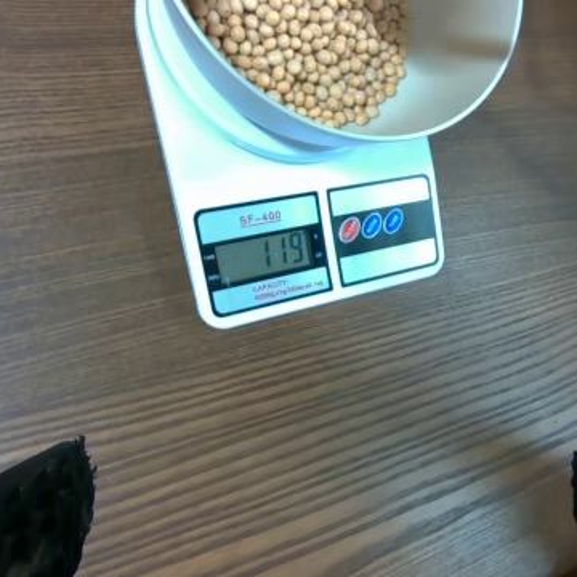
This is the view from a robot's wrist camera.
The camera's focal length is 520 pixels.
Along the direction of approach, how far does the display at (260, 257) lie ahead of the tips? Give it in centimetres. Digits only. 18.2
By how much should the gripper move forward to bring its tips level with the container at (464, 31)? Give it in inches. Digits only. 8.7
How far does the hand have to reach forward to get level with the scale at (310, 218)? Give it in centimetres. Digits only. 20.0
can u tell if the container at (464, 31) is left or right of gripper right
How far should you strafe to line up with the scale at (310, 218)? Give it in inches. left 0.8
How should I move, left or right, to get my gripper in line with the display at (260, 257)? left
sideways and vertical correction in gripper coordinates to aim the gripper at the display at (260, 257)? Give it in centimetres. left 4.5; down 3.3
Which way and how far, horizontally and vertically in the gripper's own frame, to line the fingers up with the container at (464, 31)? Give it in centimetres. right 5.9; up 7.4
